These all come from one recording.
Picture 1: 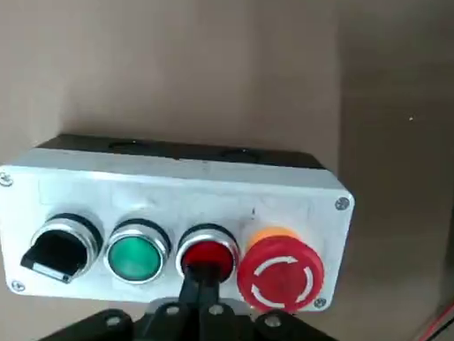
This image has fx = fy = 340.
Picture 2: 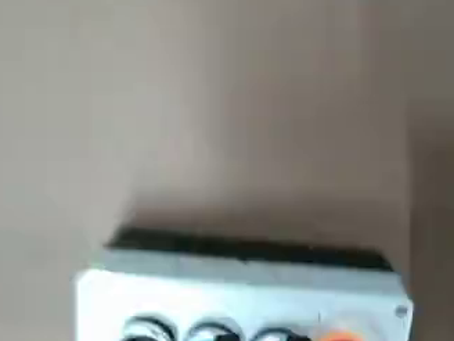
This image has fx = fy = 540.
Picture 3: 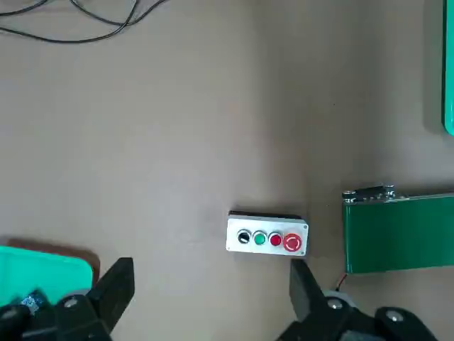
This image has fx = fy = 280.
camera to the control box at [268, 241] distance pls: Around 0.575 m
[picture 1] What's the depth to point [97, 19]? Around 0.194 m
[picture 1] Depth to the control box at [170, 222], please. Around 0.162 m
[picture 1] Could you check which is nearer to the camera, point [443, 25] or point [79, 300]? Point [443, 25]
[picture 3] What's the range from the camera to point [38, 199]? Around 0.648 m
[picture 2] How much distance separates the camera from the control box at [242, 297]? Around 0.270 m
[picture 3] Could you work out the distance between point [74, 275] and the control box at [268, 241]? Around 0.473 m
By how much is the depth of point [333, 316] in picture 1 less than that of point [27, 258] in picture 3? 0.387 m
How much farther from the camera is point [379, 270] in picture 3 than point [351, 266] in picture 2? 0.281 m
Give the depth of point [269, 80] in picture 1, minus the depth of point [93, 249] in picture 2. -0.132 m
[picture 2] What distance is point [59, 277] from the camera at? Around 0.347 m
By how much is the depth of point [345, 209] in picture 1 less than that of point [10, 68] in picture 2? 0.155 m
